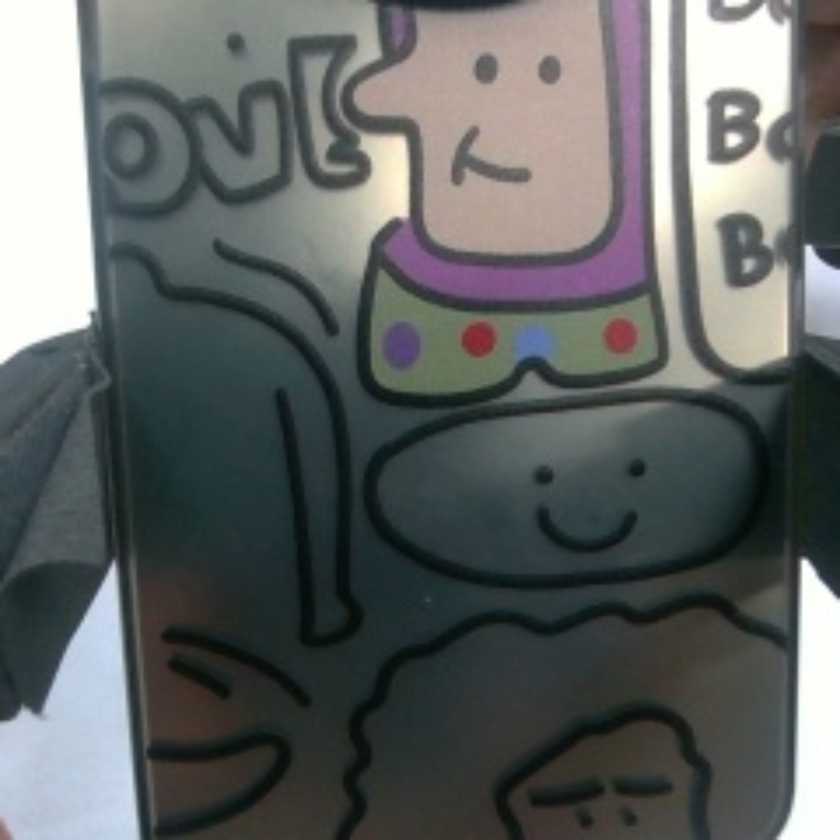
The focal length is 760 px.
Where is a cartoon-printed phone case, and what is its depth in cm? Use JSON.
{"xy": [446, 201], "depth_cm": 7.9}
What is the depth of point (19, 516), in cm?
7.1
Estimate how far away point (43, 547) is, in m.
0.074
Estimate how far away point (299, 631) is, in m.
0.080
